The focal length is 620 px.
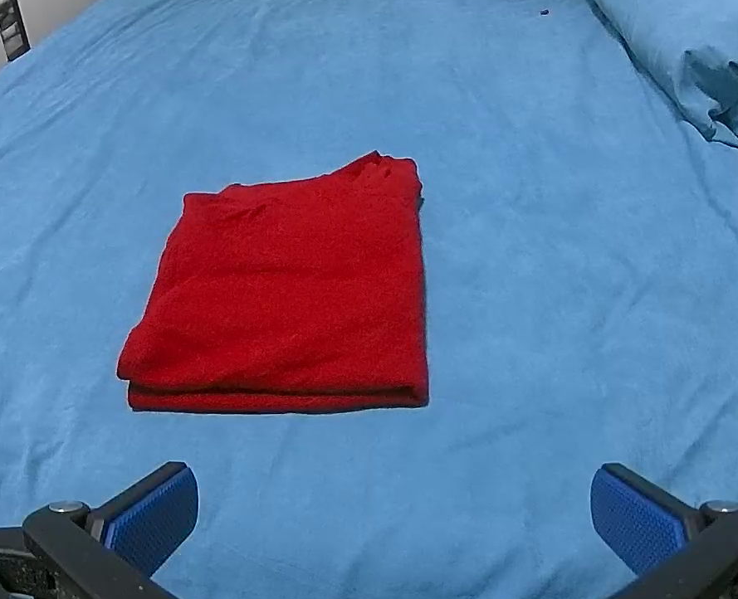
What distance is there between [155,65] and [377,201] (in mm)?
667

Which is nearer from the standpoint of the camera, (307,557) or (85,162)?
(307,557)

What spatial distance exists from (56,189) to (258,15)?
0.694 metres

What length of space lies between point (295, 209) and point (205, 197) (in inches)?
4.18

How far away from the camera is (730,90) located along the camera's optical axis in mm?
673

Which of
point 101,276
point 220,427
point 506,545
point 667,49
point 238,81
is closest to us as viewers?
point 506,545

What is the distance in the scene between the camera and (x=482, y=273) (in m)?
0.566

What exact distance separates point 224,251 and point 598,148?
1.540 ft

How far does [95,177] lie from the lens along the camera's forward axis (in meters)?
0.760

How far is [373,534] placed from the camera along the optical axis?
1.226 feet

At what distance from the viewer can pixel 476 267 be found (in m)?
0.572

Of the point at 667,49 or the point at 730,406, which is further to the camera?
the point at 667,49

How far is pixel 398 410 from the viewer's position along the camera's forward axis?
452 millimetres

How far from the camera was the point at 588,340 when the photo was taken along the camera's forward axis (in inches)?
19.50

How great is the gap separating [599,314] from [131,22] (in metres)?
1.239

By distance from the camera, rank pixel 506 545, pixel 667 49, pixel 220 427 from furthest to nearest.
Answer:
pixel 667 49
pixel 220 427
pixel 506 545

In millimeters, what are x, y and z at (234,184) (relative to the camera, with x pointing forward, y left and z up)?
(709, 157, 136)

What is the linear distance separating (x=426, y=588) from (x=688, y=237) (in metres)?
0.459

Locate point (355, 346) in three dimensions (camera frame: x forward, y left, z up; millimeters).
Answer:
(480, 10, -36)

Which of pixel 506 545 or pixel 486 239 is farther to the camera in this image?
pixel 486 239

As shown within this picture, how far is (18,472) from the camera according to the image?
420mm

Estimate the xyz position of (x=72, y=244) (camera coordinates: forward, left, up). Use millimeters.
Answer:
(648, 336, 67)

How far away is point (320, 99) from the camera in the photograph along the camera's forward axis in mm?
876
